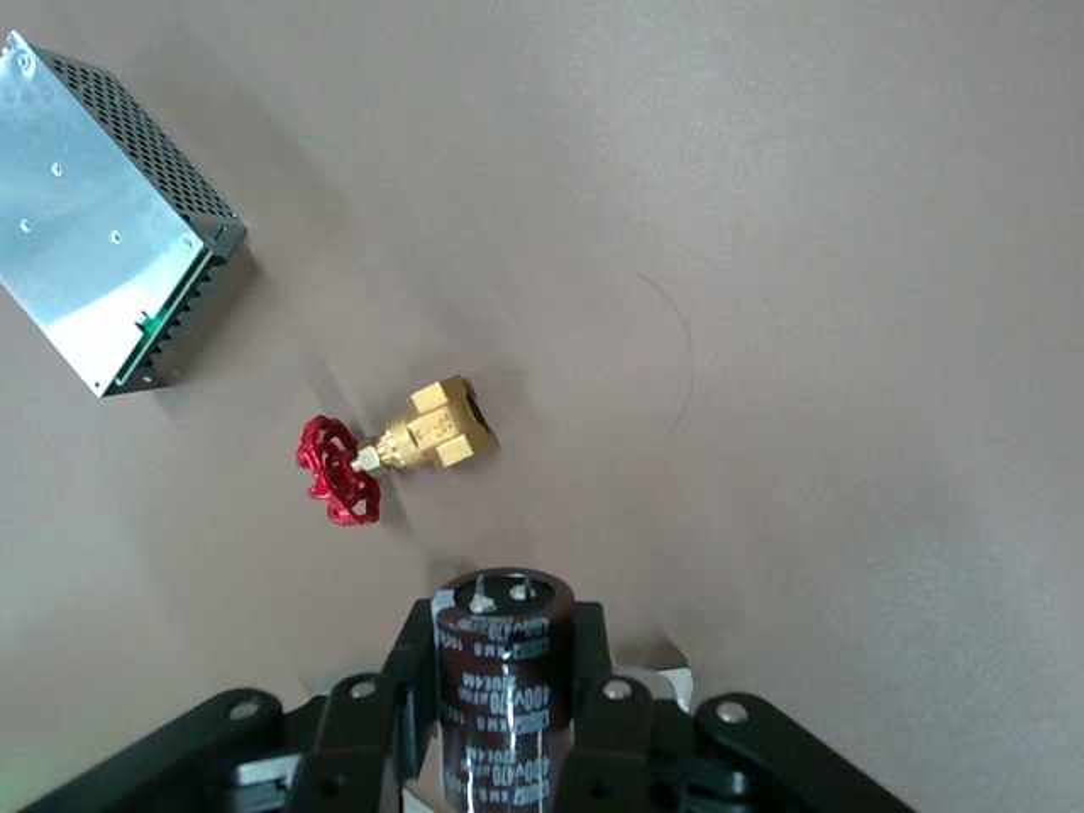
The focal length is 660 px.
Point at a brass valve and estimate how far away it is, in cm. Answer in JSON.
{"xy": [398, 454], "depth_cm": 27.7}
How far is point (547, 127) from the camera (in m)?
0.260
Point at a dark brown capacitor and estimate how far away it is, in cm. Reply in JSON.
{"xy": [500, 712], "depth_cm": 12.9}
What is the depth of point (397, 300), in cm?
29.2
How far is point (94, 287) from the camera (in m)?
0.292
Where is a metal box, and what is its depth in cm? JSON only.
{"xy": [112, 221], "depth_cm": 28.2}
